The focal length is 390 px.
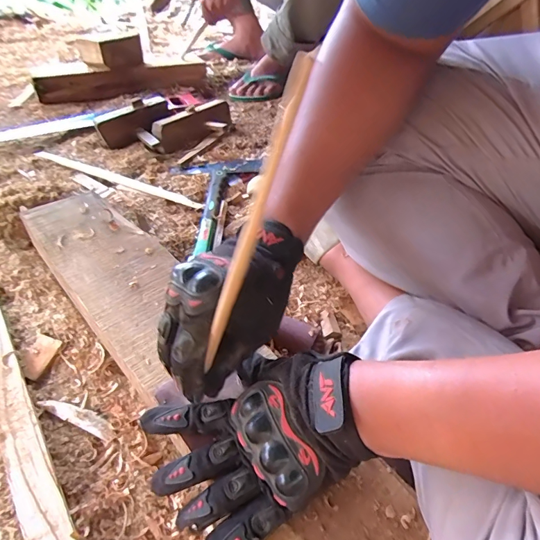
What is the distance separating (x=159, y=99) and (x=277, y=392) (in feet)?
2.273

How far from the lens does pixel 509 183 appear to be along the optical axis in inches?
14.91

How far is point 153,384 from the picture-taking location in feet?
1.229

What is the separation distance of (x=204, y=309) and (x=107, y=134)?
2.104 feet

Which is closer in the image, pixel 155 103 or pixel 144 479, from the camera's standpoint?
pixel 144 479

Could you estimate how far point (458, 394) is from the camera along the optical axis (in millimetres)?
225

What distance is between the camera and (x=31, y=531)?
0.339 meters

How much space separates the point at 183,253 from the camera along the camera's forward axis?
0.563 meters

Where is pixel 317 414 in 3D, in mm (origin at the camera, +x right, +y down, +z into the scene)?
(32, 97, 266)

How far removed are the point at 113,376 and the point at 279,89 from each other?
0.827m

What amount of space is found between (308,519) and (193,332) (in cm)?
16.9

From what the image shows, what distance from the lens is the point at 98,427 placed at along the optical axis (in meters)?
0.413

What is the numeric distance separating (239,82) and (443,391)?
951 millimetres

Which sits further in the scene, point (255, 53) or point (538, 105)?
point (255, 53)

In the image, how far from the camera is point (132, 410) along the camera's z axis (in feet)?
1.419

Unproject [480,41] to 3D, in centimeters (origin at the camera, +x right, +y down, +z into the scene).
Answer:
(21.9, -23.7, 40.8)

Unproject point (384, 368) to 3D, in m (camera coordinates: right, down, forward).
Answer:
(0.077, 0.067, 0.265)

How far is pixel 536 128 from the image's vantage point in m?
0.354

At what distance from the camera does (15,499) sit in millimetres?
357

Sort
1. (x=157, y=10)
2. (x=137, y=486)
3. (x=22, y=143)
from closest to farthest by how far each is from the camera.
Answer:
(x=137, y=486) → (x=22, y=143) → (x=157, y=10)

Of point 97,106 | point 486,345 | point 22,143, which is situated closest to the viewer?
point 486,345

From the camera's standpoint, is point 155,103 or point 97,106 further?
point 97,106

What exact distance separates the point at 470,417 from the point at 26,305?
1.725ft
